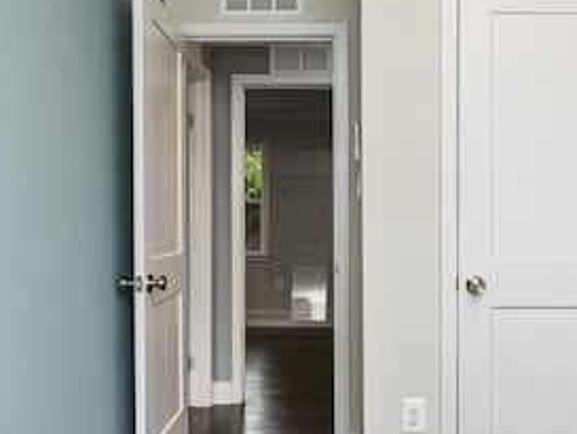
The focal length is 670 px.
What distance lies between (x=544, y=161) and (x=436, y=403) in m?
0.99

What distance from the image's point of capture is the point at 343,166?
3348mm

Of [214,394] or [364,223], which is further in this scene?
[214,394]

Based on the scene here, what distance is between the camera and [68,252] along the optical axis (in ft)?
7.20

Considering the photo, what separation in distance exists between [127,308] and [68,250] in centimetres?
66

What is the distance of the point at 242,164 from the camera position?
4.53 metres

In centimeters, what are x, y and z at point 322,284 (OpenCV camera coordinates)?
(44, 83, 826)

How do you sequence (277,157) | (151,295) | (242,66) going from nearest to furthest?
(151,295), (242,66), (277,157)

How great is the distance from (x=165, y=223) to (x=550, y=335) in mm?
1611

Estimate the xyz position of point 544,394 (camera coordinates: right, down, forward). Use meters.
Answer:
(0.96, 0.67, 2.45)

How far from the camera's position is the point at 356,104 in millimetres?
2938

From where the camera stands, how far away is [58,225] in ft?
6.93

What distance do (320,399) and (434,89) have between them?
265 centimetres

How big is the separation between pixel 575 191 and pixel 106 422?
1932 mm

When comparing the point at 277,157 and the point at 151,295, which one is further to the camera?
the point at 277,157

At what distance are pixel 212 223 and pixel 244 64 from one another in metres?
1.05

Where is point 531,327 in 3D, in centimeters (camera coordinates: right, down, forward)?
(92, 41, 246)

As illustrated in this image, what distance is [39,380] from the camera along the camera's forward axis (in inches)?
77.7

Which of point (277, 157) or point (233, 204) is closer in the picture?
point (233, 204)

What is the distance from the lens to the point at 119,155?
2.71 metres

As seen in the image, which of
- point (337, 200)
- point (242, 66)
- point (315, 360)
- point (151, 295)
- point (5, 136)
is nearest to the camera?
point (5, 136)

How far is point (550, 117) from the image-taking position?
8.00 feet

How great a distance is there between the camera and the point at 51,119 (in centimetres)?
208
